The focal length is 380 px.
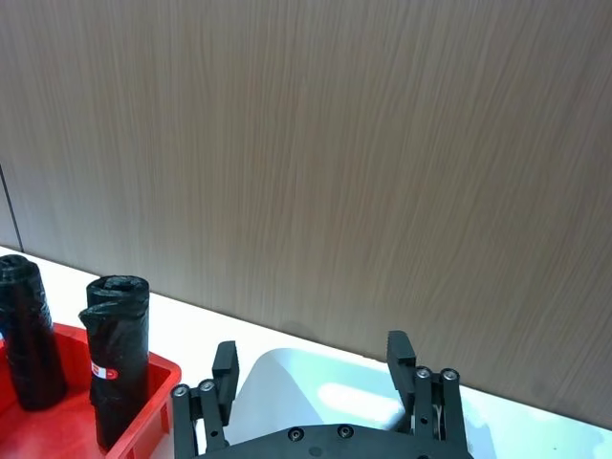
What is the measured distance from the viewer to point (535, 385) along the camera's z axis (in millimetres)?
436

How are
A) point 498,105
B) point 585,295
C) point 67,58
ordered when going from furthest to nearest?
point 67,58 → point 585,295 → point 498,105

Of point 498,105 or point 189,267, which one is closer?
point 498,105

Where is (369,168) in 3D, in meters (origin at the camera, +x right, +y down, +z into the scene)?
(0.067, -0.063, 0.388)

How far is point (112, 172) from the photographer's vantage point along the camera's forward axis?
1.597 feet

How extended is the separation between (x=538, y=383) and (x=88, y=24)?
0.652 meters

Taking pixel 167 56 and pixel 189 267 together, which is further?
pixel 189 267

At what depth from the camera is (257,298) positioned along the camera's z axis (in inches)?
19.95

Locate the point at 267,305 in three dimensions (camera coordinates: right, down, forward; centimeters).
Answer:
(-5.0, 10.2, 50.7)

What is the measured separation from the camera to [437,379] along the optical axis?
13.9 centimetres

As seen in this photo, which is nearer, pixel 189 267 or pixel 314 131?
pixel 314 131

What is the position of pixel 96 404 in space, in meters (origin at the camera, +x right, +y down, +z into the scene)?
(-0.180, 0.150, 0.322)

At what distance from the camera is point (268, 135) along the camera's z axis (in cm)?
40.5

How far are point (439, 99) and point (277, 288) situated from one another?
29.0cm

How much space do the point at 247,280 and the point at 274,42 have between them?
28.7 centimetres

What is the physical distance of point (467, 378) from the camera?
46.1 cm

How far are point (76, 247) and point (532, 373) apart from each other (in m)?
0.639

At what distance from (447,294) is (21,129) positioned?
1.913 feet

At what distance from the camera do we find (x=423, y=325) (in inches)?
17.65

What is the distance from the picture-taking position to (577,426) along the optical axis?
0.432 m

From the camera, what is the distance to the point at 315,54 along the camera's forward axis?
358 mm

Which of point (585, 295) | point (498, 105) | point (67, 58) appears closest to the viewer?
point (498, 105)

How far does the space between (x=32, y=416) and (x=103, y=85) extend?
36.1 centimetres
